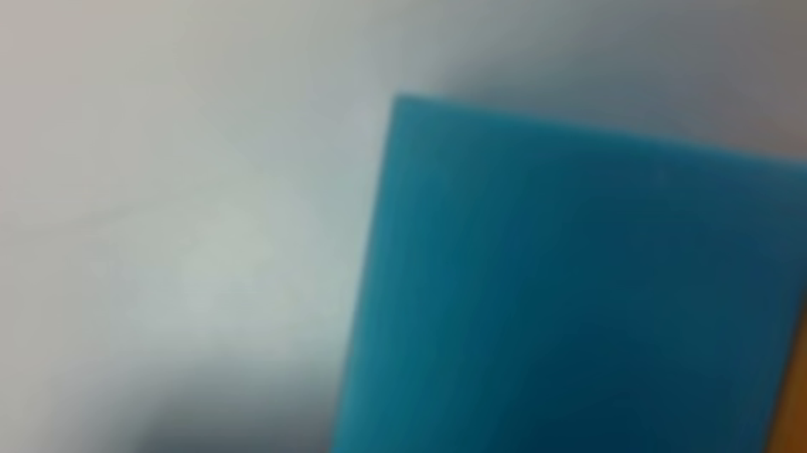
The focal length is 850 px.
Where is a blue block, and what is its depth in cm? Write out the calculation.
Pixel: (578, 309)
Endpoints: (360, 301), (780, 379)
Apparent size = √((780 − 360)² + (379 − 301)²) = 427 px
Actual size ≈ 4.2 cm
Distance from the camera = focal length × actual size / apparent size = 850 × 4.2 / 427 = 8.4 cm
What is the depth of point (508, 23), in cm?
11.6
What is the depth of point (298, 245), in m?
0.122
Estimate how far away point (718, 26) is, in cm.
11.4
